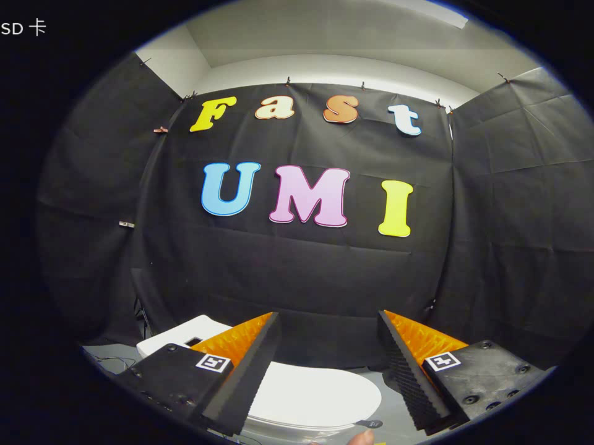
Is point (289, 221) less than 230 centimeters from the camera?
Yes
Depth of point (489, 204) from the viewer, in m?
0.551 meters
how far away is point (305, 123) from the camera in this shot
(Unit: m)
1.028 meters
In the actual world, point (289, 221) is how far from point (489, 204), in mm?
965 millimeters
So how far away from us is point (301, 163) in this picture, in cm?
100.9 centimeters
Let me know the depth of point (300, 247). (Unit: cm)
96.6 centimeters
